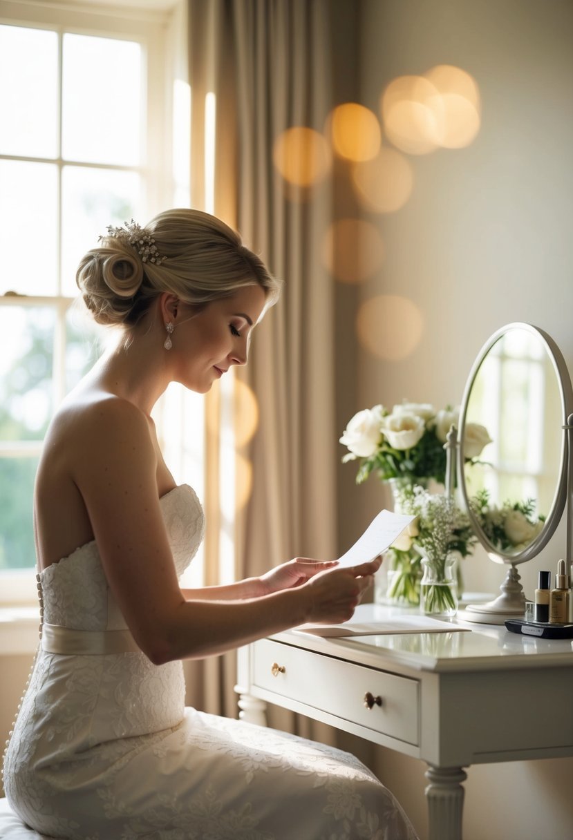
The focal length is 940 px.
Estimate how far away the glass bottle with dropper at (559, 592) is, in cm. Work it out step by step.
Endpoints: (560, 559), (559, 624)
Actual size ~ 12.7 cm
Size in the image = sqrt((560 - 559)**2 + (624 - 559)**2) = 65 px
Depth = focal length * actual size / size in the image = 940 * 12.7 / 65 = 183.7 cm
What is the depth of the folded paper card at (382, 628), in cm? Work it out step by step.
Endpoints: (299, 633), (458, 625)
Actual size ~ 32.9 cm
Size in the image = sqrt((458 - 299)**2 + (633 - 625)**2) = 159 px
Depth = focal length * actual size / size in the image = 940 * 32.9 / 159 = 194.5 cm
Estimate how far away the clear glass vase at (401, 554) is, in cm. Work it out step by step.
Endpoints: (407, 479), (396, 606)
Actual size ~ 33.2 cm
Size in the image = sqrt((407 - 396)**2 + (606 - 479)**2) = 127 px
Depth = focal length * actual size / size in the image = 940 * 33.2 / 127 = 245.7 cm
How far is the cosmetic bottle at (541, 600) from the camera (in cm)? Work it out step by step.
Endpoints: (543, 570), (542, 623)
Actual size ~ 10.3 cm
Size in the image = sqrt((543 - 542)**2 + (623 - 570)**2) = 53 px
Depth = focal length * actual size / size in the image = 940 * 10.3 / 53 = 182.7 cm
